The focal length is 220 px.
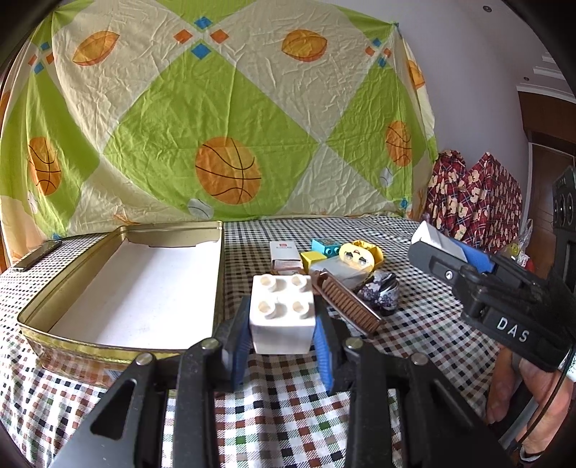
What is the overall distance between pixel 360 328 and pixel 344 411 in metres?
0.09

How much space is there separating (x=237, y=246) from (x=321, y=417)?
1.076ft

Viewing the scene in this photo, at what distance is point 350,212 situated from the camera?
0.63 metres

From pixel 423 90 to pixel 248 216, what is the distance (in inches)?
31.06

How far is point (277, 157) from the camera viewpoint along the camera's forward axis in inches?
19.67

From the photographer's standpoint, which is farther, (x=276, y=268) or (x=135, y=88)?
(x=135, y=88)

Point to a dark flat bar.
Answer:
[38, 255]

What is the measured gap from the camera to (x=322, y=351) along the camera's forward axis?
0.08 m

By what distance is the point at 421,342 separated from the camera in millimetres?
172

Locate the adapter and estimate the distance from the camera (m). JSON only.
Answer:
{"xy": [434, 235], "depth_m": 0.138}

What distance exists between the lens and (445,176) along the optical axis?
693 mm

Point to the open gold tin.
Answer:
(216, 288)

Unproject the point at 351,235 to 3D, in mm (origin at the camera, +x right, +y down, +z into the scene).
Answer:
(161, -25, 490)

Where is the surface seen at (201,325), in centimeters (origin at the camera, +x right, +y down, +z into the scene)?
(-7.5, 7.4, 18.7)

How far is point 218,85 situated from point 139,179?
0.28 m

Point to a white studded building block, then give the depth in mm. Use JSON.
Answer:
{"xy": [283, 311], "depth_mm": 100}

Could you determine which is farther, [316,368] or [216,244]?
[216,244]

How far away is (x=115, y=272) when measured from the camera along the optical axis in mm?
249

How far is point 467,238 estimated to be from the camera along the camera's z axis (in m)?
0.68

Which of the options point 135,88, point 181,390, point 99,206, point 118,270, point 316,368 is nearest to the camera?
point 181,390

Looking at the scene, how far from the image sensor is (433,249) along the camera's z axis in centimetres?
12.1
